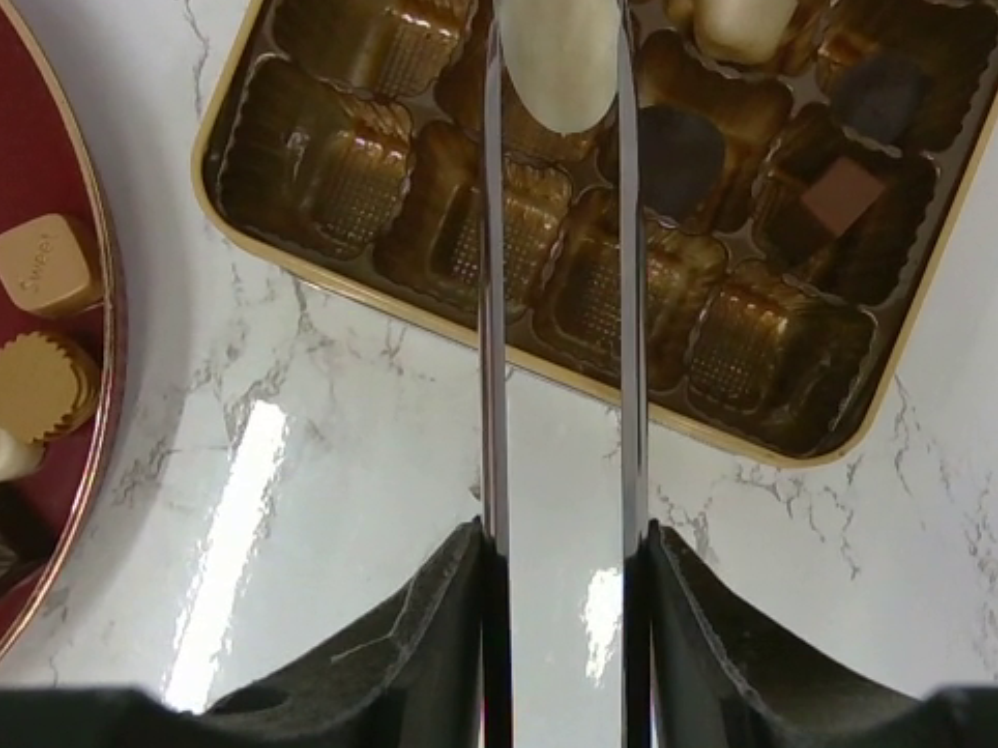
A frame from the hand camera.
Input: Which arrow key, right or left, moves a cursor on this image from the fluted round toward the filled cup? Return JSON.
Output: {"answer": "right"}
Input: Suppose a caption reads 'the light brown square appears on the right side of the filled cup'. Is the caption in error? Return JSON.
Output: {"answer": "yes"}
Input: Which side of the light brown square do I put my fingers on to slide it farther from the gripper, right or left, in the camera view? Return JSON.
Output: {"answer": "right"}
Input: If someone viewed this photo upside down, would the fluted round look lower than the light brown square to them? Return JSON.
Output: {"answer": "no"}
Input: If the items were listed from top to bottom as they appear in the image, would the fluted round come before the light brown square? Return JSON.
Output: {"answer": "no"}
